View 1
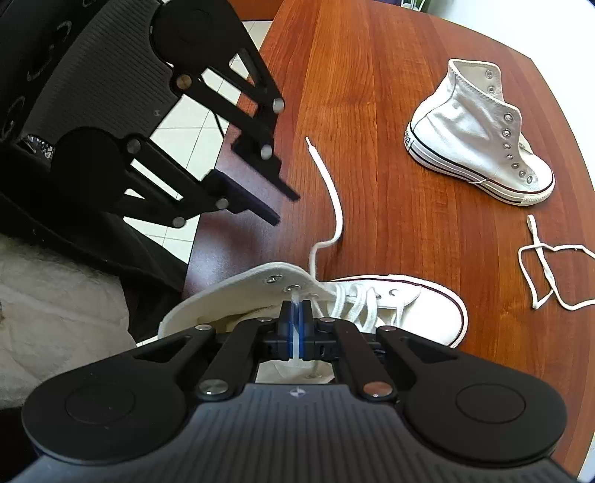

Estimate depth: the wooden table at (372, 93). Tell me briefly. Roughly 0.349m.
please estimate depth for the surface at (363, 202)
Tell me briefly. About 0.294m from the camera.
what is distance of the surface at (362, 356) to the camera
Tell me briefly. Approximately 0.073m.
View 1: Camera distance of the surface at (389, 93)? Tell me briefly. Roughly 0.349m.
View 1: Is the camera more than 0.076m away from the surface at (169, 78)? yes
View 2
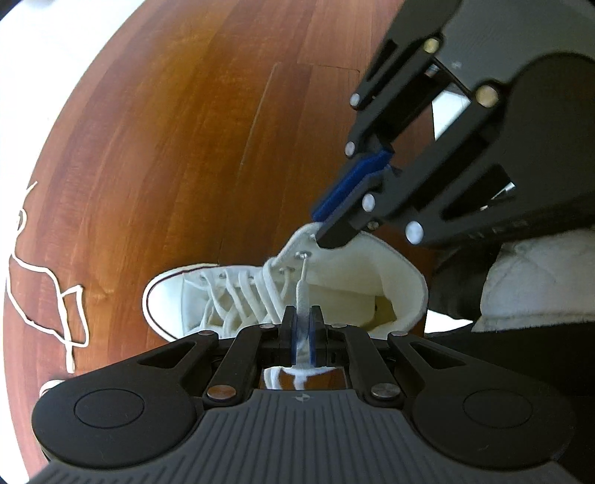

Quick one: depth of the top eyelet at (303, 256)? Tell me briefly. I'd estimate 0.179m.
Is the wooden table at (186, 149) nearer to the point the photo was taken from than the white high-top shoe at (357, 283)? no
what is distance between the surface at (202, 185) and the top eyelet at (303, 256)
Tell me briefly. Estimated: 0.190m.
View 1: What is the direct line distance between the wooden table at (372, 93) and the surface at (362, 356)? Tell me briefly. I'd say 0.379m.
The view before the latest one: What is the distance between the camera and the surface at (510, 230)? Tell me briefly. 0.279m, roughly.
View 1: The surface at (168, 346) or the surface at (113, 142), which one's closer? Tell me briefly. Should be the surface at (168, 346).
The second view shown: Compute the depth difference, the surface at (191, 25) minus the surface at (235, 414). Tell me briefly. by 0.341m
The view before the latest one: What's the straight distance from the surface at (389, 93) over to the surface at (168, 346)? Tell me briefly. The distance is about 0.409m.
